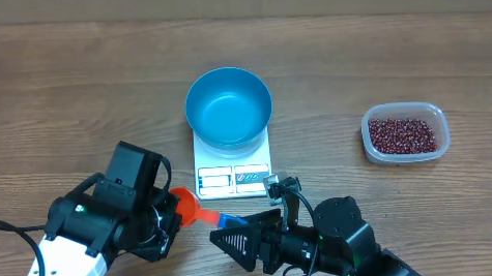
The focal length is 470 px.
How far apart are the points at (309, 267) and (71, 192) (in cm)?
32.5
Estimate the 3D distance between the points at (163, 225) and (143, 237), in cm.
4.3
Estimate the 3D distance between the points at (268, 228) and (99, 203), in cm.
24.2
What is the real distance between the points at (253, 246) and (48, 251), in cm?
27.2
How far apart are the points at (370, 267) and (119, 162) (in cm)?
33.8
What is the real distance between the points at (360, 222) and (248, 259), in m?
0.168
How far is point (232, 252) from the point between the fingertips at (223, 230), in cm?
5.6
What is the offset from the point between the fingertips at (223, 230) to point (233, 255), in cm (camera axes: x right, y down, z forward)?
1.4, 3.2, -4.8
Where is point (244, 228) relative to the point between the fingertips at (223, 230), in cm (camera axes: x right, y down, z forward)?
2.9, -0.9, -7.3
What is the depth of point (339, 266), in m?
0.613
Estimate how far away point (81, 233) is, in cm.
48.2
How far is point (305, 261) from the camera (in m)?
0.634
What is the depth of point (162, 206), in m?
0.664
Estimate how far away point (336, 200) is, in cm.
57.7
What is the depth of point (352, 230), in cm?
54.6
